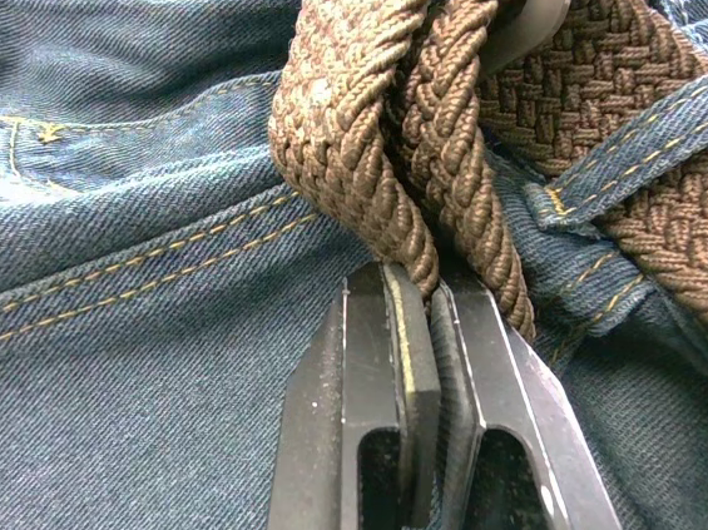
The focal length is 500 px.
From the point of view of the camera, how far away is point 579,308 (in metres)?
0.085

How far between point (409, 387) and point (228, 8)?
9.7cm

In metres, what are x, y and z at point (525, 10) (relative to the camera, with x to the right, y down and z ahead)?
(0.025, -0.037, 0.071)

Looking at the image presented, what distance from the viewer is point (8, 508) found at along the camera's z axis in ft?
0.289

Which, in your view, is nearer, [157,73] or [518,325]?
[518,325]

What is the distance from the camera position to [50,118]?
0.417 ft

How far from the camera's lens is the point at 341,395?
0.201 ft

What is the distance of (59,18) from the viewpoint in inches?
5.12

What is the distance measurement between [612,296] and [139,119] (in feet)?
0.374

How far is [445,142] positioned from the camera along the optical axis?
70 mm

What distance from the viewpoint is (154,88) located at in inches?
4.87

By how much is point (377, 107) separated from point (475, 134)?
15 mm

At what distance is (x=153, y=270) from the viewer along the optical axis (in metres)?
0.091

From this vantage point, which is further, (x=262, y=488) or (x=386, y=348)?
(x=262, y=488)

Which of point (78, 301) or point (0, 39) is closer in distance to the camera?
point (78, 301)

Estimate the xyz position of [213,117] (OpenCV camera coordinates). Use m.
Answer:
(-0.032, -0.034, 0.115)

